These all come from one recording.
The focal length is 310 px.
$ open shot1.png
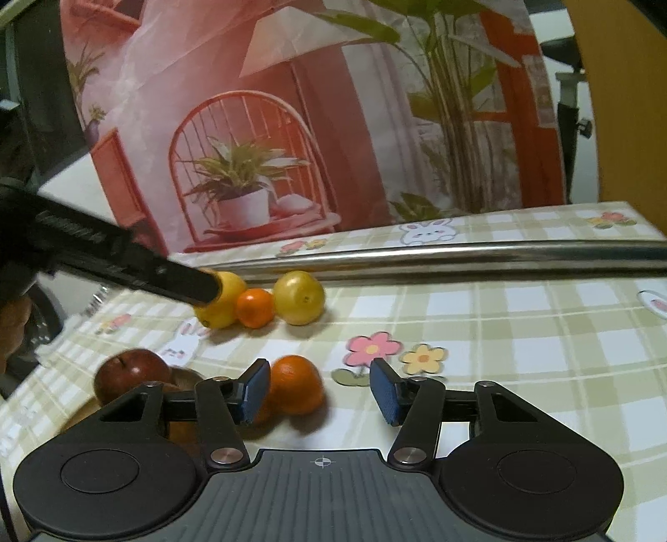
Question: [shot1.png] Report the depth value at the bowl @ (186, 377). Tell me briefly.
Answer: 212 millimetres or so.

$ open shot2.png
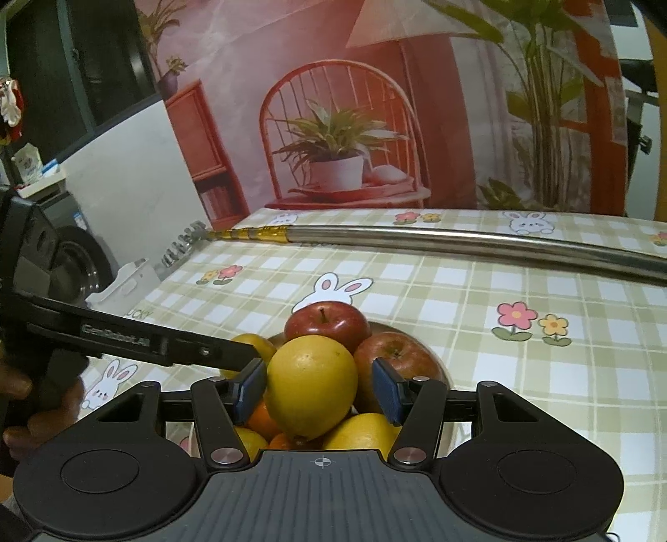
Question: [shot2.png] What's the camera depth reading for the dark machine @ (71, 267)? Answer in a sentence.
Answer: The dark machine @ (71, 267) sits about 1178 millimetres away.

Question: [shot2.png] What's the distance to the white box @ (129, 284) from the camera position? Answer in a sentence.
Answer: That's 1131 millimetres.

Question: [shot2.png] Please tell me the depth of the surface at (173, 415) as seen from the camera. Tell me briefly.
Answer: 83 millimetres or so.

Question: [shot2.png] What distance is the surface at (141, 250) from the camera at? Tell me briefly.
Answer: Looks like 1398 millimetres.

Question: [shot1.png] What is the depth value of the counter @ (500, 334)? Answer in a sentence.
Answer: The counter @ (500, 334) sits about 189 millimetres away.

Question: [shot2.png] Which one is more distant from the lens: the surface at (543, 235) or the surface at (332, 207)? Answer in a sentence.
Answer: The surface at (332, 207) lies farther out.

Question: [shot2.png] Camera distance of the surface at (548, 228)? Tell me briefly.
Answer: Maybe 355 millimetres.

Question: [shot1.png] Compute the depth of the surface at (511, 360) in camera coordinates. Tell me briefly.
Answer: Roughly 168 millimetres.

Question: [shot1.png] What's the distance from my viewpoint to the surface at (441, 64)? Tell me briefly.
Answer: Depth: 433 millimetres.

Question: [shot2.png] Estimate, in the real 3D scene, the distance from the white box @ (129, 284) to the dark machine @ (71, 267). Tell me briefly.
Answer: Somewhere around 448 millimetres.

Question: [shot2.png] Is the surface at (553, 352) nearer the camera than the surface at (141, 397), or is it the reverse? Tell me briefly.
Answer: The surface at (141, 397).

